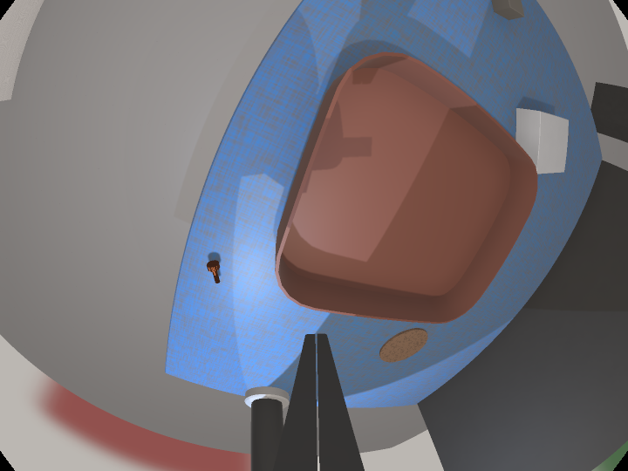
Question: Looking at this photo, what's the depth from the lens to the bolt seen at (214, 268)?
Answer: Approximately 23.4 cm

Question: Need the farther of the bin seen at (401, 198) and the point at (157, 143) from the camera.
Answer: The point at (157, 143)

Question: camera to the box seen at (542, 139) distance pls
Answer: Approximately 17.6 cm

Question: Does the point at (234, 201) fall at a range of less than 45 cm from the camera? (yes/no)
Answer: Yes

